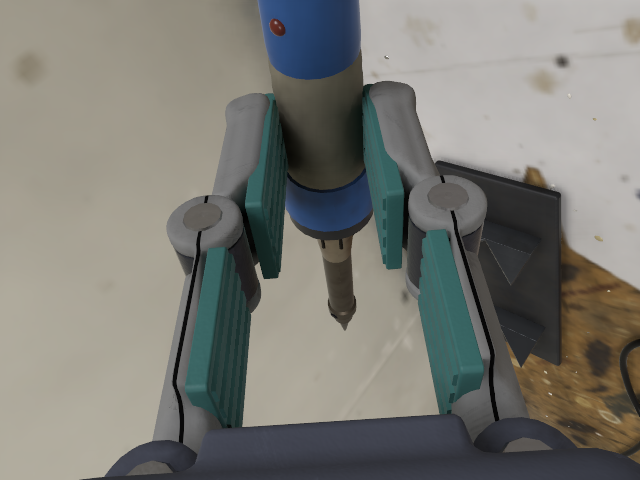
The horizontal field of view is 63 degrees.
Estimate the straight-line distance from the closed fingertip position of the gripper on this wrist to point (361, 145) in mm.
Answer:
17

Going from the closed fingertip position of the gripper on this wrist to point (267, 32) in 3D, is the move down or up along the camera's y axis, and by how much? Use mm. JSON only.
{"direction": "up", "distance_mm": 25}

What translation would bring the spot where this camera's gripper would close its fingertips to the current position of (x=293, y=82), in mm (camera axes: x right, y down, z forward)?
(-7, -16, -12)

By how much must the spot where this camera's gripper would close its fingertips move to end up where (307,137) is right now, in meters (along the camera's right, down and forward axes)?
(-0.004, -0.006, 0.001)

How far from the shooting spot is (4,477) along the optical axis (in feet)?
0.930

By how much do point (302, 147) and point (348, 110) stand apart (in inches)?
0.64

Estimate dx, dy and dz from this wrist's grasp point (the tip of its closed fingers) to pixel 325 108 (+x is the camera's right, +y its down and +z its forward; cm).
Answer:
(0.0, -1.1, -0.7)

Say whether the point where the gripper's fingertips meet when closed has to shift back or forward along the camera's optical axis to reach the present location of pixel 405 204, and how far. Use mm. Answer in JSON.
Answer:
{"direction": "back", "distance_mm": 18}

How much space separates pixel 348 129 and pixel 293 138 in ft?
0.048

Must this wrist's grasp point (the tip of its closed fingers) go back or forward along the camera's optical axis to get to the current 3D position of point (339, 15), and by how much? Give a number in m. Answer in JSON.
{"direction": "back", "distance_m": 0.025}

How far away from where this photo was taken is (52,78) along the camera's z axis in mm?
264

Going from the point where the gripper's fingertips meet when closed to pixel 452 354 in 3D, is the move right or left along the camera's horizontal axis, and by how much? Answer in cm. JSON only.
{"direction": "right", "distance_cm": 1.9}

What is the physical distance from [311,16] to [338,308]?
0.150 meters

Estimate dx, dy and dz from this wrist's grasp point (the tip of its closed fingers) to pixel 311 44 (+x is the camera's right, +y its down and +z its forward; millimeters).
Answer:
(-3, -21, -22)

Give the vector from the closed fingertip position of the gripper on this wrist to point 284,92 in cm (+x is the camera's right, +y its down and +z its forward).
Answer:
(-1.0, -1.5, -0.8)

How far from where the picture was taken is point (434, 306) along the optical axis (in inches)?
3.58

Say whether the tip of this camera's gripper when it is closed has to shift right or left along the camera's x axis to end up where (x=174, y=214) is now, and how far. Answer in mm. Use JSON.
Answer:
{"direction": "left", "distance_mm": 30}

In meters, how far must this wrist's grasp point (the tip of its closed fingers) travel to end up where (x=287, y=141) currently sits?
0.014

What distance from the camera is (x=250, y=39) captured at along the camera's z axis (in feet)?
1.080

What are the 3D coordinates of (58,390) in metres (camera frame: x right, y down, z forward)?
(-0.146, 0.084, 0.293)
